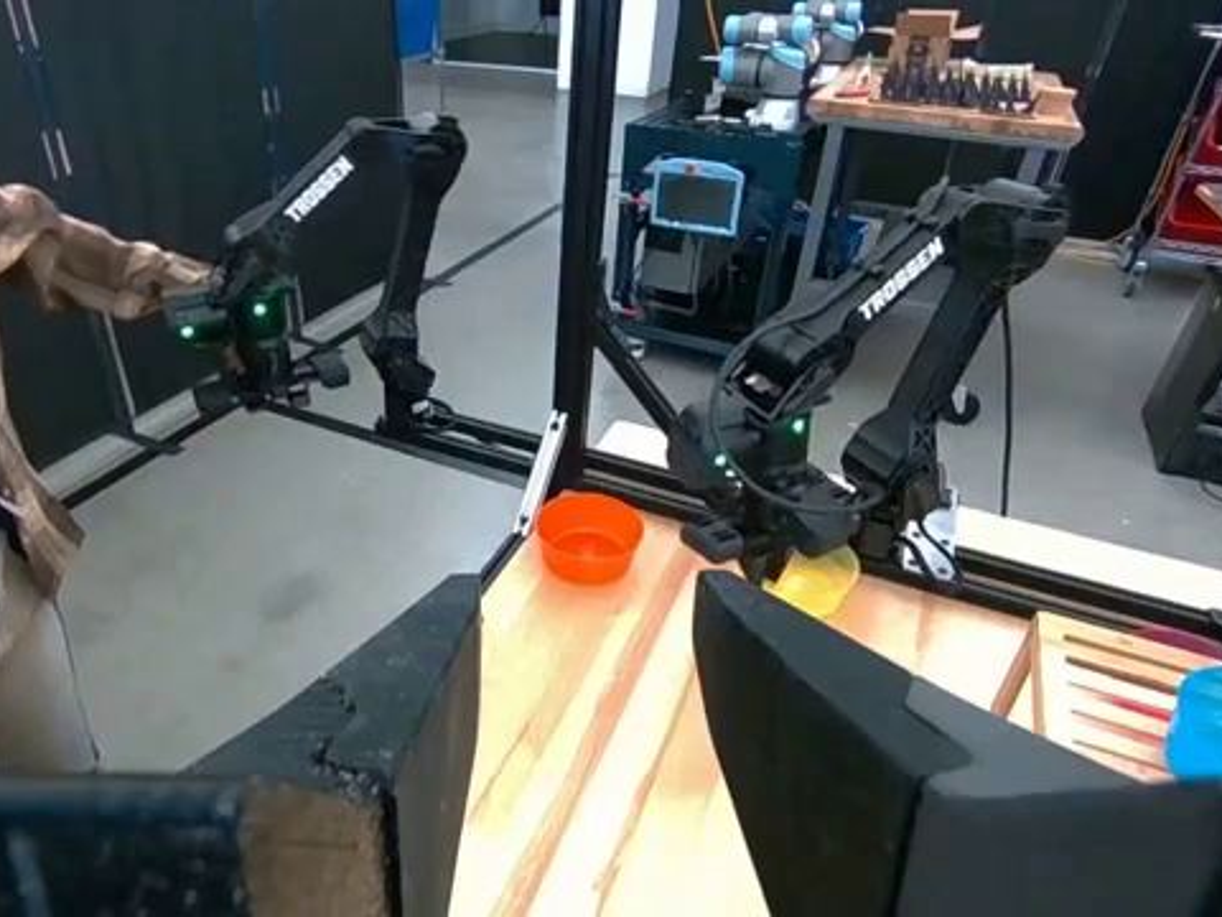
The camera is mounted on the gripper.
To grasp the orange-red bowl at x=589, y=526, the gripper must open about 4.2 inches.
